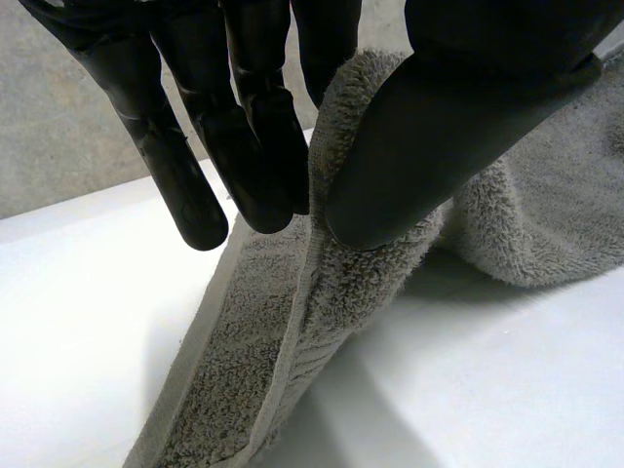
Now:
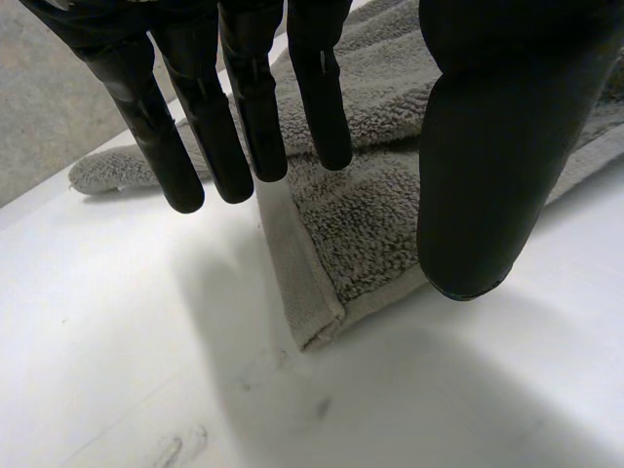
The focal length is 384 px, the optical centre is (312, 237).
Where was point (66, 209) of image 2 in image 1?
[54, 246]
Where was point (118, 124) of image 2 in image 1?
[139, 170]
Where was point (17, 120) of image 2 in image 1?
[50, 147]
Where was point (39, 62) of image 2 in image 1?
[87, 105]
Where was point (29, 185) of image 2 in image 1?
[40, 204]
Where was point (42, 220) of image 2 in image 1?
[29, 250]
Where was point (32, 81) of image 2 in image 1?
[76, 119]
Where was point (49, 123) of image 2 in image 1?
[77, 156]
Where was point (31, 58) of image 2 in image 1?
[82, 101]
